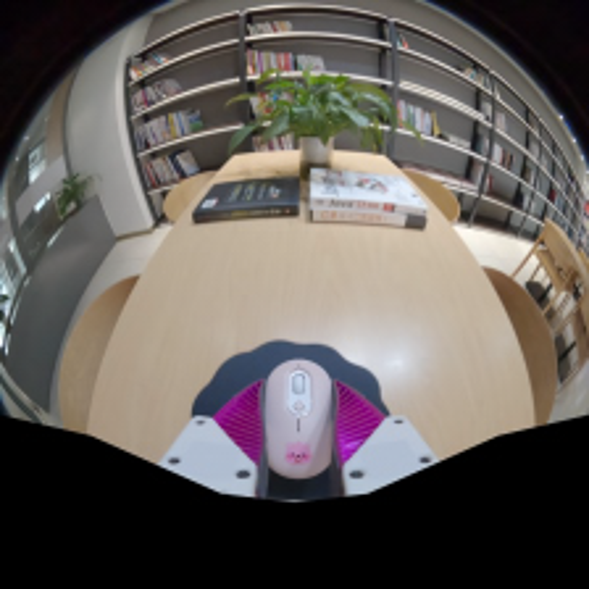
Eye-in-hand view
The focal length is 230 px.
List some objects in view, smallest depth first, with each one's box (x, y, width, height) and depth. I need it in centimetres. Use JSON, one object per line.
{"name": "dark gray mouse pad", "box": [192, 342, 197, 158], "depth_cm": 25.4}
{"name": "white book", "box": [310, 210, 116, 19], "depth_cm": 45.3}
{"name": "white book", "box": [310, 168, 119, 48], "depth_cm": 46.1}
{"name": "black book", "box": [192, 176, 108, 48], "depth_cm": 49.0}
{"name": "wooden chair", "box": [402, 168, 58, 56], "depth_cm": 70.4}
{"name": "wooden chair", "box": [163, 171, 53, 53], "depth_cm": 73.3}
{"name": "white book", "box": [176, 150, 24, 26], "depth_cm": 169.7}

